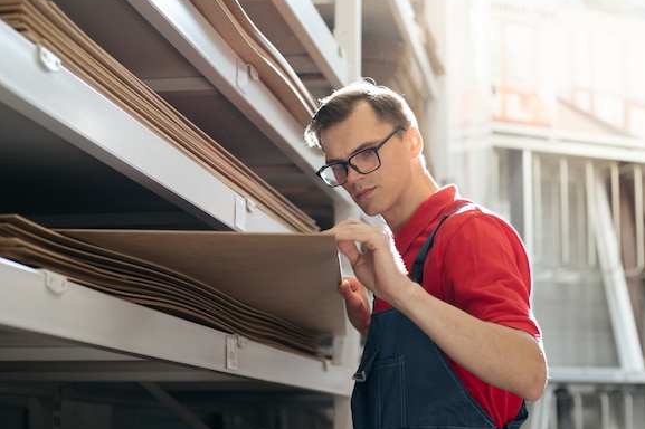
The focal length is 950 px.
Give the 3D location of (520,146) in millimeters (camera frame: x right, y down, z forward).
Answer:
(1048, -358, 5063)

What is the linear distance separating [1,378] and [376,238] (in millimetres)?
1178

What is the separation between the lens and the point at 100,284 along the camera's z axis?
1230 millimetres

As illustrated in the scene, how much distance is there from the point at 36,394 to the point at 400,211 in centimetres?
136

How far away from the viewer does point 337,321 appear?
2.06 m

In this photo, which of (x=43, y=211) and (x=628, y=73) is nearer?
(x=43, y=211)

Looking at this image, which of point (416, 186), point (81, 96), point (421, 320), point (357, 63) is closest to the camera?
point (81, 96)

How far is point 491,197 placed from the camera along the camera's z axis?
500 cm

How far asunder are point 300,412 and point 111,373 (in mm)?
2102

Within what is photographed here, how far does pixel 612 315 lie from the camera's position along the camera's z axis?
528 centimetres

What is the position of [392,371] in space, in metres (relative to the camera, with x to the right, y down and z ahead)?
(0.12, 0.26, 1.57)

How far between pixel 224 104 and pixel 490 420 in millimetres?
852

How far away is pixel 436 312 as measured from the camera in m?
1.37

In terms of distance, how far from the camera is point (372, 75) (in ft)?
10.7

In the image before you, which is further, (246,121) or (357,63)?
(357,63)

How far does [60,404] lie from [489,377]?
5.76 ft

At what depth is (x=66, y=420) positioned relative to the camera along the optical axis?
294cm

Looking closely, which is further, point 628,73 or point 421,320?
point 628,73

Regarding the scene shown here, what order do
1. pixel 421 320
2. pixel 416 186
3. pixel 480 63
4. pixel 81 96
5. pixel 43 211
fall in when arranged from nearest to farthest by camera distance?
pixel 81 96
pixel 421 320
pixel 416 186
pixel 43 211
pixel 480 63

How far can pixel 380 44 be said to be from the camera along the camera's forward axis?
10.7ft

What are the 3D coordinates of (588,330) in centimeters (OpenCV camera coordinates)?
(151, 66, 543)

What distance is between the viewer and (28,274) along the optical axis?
39.2 inches

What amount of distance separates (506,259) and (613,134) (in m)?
4.13
